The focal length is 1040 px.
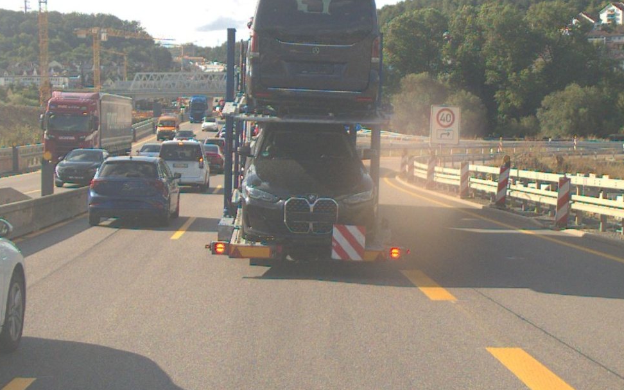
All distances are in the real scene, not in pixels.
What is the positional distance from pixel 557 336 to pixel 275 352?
103 inches

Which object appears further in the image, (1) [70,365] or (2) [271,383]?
(1) [70,365]

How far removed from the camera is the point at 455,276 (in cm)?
1400

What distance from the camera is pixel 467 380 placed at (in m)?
7.51

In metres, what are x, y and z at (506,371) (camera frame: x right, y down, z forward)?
(1.46, 1.26, 7.82)

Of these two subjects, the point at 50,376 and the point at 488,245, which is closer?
the point at 50,376

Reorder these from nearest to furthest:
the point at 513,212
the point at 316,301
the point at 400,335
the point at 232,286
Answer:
the point at 400,335 → the point at 316,301 → the point at 232,286 → the point at 513,212

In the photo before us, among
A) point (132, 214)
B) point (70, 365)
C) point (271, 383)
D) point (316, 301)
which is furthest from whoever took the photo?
point (132, 214)

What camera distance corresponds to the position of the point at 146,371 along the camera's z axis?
7554mm

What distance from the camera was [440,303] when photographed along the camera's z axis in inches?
448

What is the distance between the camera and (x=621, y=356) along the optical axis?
8463 mm

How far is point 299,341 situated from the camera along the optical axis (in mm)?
8980

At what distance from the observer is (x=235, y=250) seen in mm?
13483

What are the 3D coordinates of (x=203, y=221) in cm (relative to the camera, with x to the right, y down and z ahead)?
(-248, 58, 2370)

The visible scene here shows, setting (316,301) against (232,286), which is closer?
(316,301)

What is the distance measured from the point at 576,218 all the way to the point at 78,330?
19.4 meters

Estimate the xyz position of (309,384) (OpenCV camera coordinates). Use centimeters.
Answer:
(-2, 124, 717)

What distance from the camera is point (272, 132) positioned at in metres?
15.2

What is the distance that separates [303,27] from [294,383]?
7.28 meters

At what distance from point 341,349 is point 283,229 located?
15.9 feet

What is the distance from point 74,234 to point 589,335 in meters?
12.5

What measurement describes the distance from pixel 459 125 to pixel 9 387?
127 feet

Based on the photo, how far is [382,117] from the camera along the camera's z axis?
49.2ft
